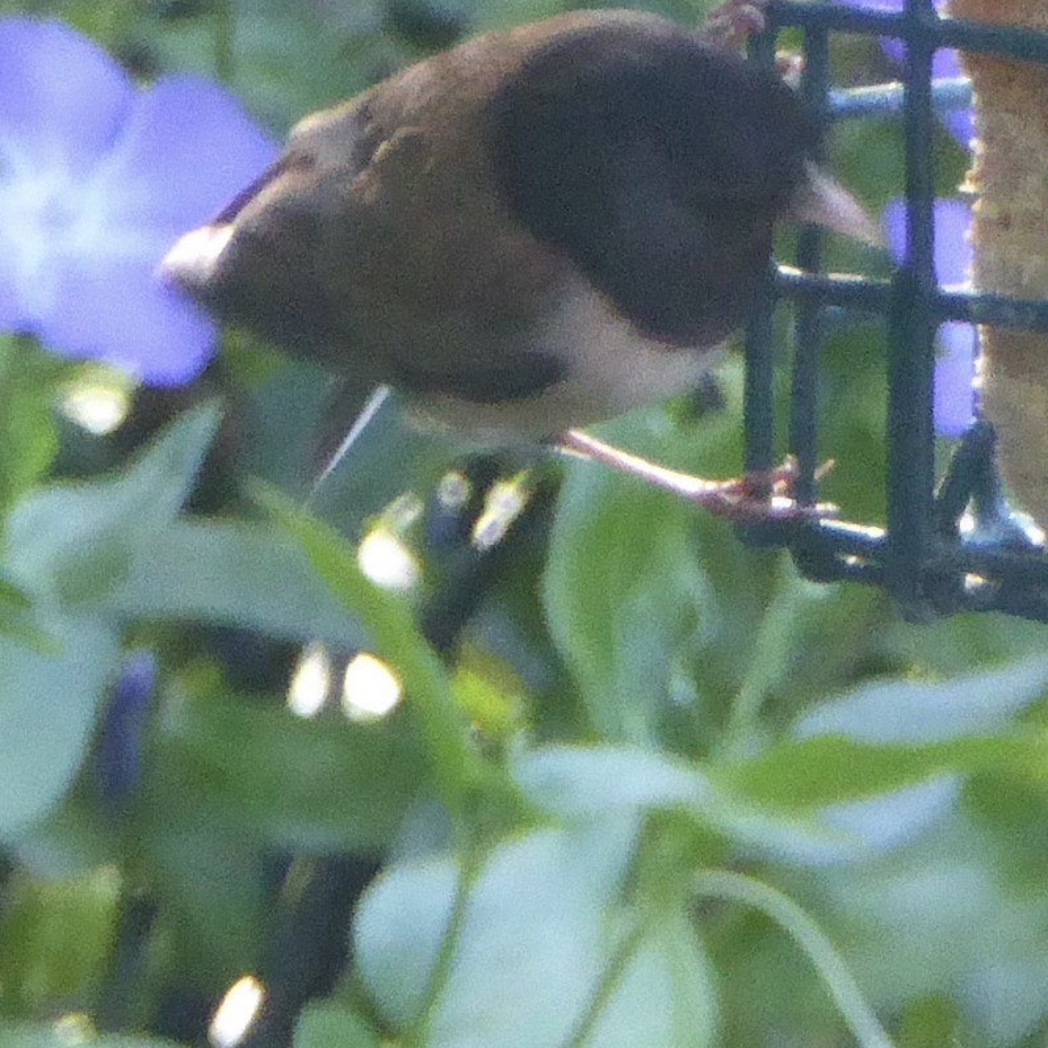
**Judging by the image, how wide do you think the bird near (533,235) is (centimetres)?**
I'd say 5.9 centimetres.

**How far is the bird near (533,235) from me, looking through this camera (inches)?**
23.4 inches.

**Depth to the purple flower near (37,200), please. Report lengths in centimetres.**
Around 55.6 centimetres.

